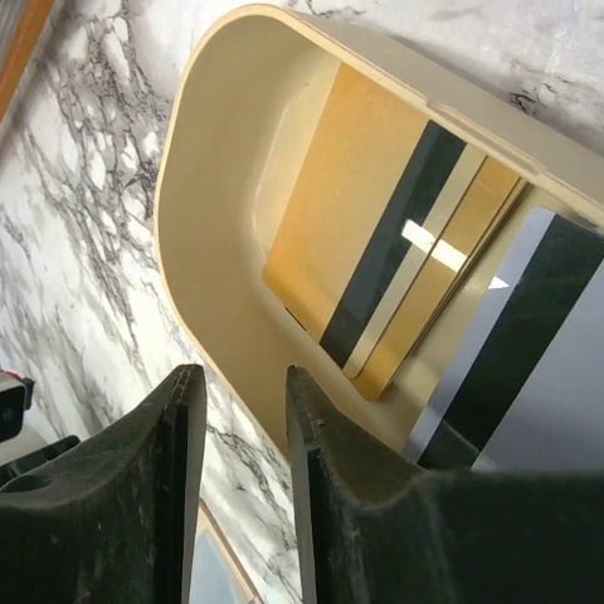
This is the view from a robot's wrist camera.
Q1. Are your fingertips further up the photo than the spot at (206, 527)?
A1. Yes.

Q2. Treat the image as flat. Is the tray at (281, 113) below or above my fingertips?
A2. The tray at (281, 113) appears above the fingertips in the image.

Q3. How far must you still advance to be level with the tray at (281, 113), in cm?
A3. Approximately 8.1 centimeters.

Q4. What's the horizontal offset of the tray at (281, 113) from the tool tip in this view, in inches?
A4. Around 0.4 inches to the right.

